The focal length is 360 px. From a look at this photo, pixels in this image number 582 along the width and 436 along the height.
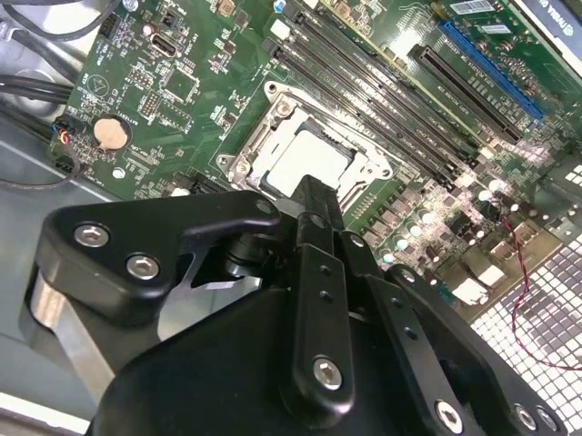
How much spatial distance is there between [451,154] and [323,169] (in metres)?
0.088

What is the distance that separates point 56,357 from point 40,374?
75 millimetres

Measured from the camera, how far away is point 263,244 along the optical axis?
0.109 m

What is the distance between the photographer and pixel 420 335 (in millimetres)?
84

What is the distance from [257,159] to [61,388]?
0.156m

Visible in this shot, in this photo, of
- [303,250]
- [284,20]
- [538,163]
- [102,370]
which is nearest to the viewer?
[102,370]

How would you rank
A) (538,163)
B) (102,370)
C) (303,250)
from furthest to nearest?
(538,163) → (303,250) → (102,370)

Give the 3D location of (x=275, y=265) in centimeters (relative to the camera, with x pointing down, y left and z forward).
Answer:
(1.6, 0.5, 11.3)

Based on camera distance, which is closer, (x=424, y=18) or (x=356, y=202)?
(x=424, y=18)

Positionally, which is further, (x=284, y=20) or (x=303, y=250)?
(x=284, y=20)

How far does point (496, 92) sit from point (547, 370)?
0.214 metres

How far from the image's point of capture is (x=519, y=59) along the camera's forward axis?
0.572ft

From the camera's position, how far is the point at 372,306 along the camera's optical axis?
92mm

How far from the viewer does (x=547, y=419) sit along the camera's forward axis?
0.261 feet

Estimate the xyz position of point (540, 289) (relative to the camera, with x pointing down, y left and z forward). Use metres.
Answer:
(0.049, -0.169, 0.239)

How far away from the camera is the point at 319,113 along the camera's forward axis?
22.6 centimetres

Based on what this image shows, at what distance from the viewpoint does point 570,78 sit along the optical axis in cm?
15.6

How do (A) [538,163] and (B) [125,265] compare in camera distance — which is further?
(A) [538,163]

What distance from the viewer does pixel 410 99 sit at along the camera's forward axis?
224 millimetres

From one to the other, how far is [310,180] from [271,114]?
0.089 m

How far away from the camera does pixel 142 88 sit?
21.7 cm

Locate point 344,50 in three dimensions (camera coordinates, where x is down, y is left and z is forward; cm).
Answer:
(-9.7, -3.2, 20.9)

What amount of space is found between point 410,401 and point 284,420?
0.024 metres
